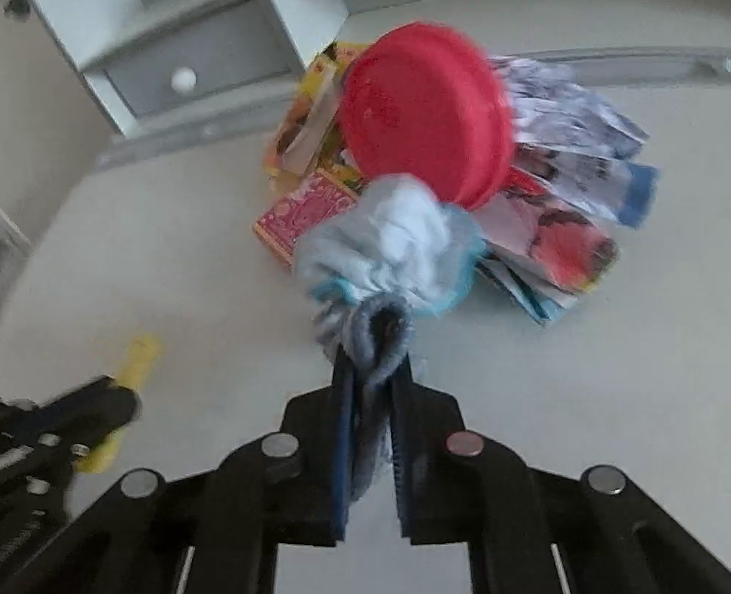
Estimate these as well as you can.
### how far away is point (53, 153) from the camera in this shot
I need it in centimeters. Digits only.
81.8

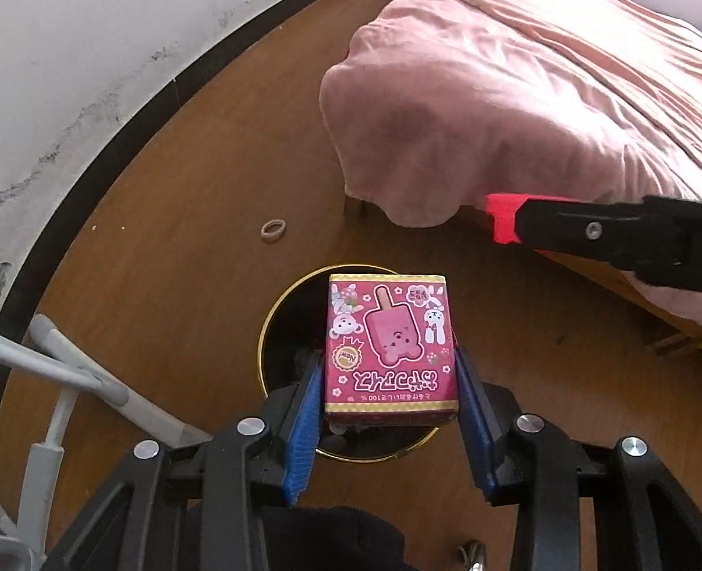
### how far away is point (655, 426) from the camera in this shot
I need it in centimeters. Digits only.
64.0

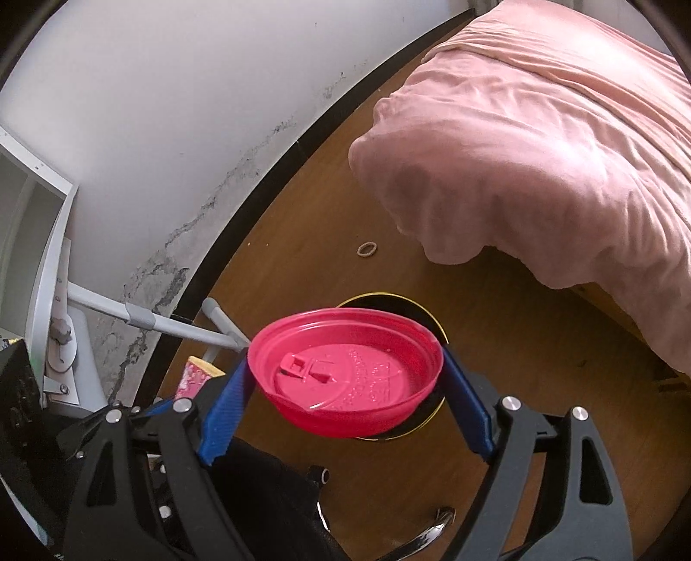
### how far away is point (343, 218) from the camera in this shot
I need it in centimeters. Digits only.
81.2

